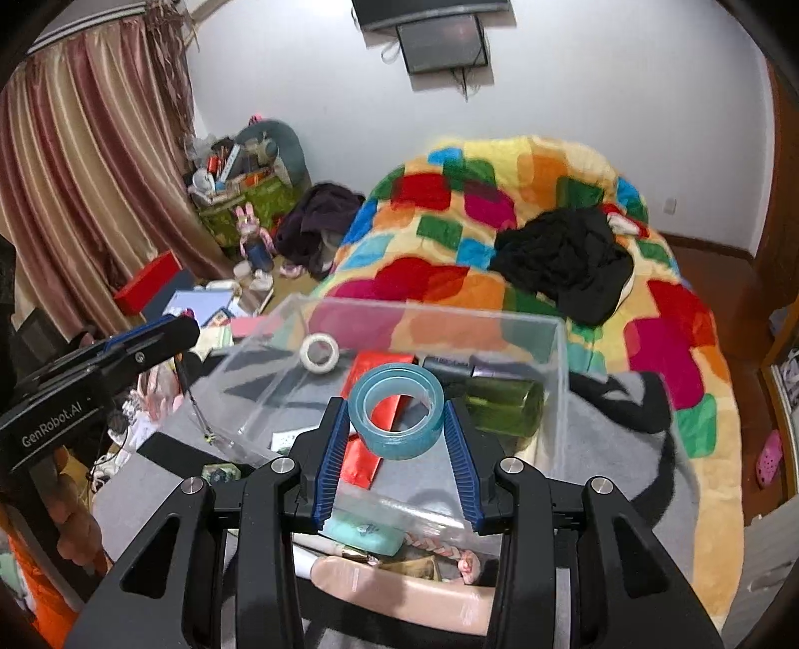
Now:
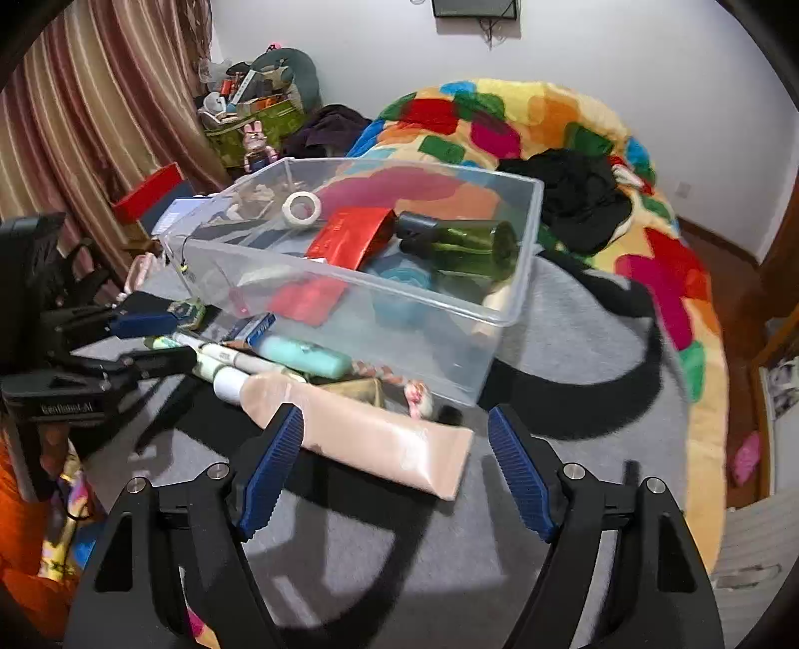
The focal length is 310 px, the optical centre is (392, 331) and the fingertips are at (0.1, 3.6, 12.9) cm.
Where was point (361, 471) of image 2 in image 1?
[429, 627]
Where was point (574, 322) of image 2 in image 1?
[596, 453]
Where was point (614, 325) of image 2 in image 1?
[631, 447]
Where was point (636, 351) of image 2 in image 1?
[652, 467]
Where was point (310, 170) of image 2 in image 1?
[321, 307]
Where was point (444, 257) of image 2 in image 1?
[475, 412]
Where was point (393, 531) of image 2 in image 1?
out of view
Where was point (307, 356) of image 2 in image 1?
[365, 538]
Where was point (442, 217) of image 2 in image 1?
[465, 357]
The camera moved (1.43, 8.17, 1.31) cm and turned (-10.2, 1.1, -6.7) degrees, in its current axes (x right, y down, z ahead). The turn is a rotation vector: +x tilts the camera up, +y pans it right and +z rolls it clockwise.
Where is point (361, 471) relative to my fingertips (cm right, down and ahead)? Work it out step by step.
In image 1: (429, 627)
Lens distortion: too large to triangulate
Depth by eye ≈ 13.9 cm
Right of the camera ≈ -1.5 cm
Down from the camera ≈ 6.8 cm
Offset = (right, down, depth) - fingertips = (-1.5, 6.8, 13.9) - (0.1, 3.6, 12.9) = (-1.6, 3.2, 1.0) cm
Between the fingers? no
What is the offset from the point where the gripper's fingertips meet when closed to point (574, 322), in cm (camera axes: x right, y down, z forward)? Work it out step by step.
In image 1: (596, 453)
Lens distortion: too large to triangulate
Depth by eye ≈ 18.7 cm
Right of the camera ≈ 12.5 cm
Down from the camera ≈ -0.6 cm
Offset = (right, down, depth) - fingertips = (12.5, -0.6, 18.7) - (0.1, 3.6, 12.9) = (12.4, -4.2, 5.8) cm
Between the fingers? no
